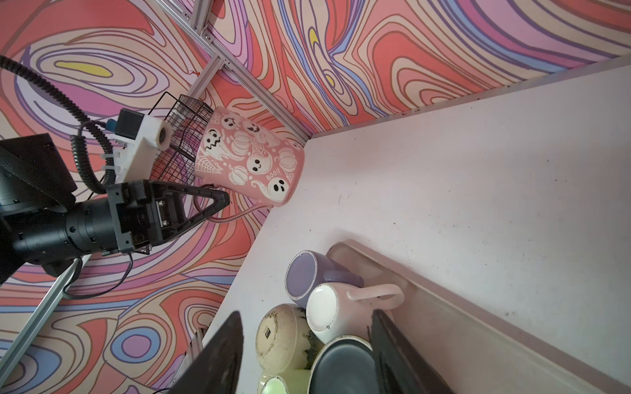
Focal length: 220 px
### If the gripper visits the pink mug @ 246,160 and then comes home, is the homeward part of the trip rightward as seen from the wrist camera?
yes

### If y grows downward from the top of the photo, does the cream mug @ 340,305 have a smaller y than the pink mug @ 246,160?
no

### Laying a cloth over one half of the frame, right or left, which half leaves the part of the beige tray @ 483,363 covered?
right

